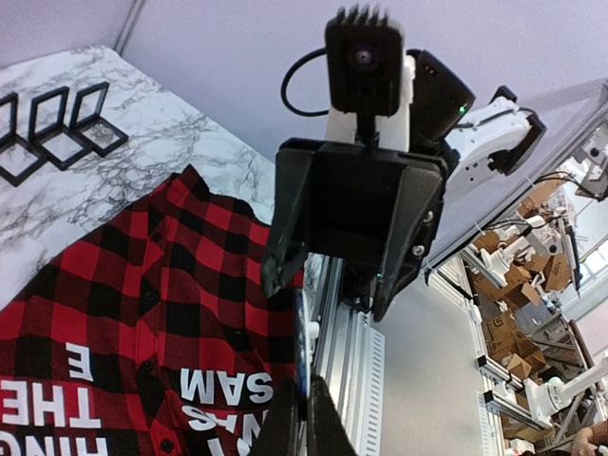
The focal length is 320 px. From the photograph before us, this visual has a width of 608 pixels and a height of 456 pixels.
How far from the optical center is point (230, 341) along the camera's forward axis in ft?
1.123

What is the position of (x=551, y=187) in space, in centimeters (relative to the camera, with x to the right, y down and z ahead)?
(293.3, -41.8, 300.1)

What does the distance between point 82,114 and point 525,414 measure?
1268 mm

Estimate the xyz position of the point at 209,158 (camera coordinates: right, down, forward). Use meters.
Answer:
(-0.170, -0.121, 0.579)

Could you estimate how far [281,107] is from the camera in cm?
68.8

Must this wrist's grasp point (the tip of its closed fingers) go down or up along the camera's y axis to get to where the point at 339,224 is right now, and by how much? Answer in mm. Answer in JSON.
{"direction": "up", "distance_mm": 52}

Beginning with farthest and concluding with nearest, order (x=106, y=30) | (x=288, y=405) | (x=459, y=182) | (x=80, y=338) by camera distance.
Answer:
(x=106, y=30) → (x=459, y=182) → (x=80, y=338) → (x=288, y=405)

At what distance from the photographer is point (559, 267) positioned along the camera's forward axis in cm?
343.3

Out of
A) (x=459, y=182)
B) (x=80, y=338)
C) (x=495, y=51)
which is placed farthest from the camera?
(x=495, y=51)

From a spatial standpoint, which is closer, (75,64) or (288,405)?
(288,405)

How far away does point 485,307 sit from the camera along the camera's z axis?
11.025ft

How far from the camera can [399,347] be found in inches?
22.59

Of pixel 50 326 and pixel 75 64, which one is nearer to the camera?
pixel 50 326

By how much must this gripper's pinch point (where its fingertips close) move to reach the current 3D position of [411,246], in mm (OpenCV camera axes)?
(59, -40, 74)

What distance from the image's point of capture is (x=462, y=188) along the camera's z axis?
0.468m

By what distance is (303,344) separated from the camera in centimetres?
7.9

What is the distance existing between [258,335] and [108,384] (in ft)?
0.643

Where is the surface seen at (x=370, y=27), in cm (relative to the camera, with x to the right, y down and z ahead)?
(3.0, -8.4, 12.0)

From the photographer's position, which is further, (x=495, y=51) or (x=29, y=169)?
(x=495, y=51)

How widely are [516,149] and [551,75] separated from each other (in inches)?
14.79

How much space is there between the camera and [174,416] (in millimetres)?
242

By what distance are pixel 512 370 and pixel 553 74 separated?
2.576m

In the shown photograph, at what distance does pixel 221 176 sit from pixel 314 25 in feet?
1.199

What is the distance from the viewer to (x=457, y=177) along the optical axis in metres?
0.458

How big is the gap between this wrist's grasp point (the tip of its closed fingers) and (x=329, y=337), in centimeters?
41.5

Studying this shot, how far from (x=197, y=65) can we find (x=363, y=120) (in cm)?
65.3

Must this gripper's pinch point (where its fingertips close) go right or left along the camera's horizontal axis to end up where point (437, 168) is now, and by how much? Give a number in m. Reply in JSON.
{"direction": "right", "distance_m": 0.072}
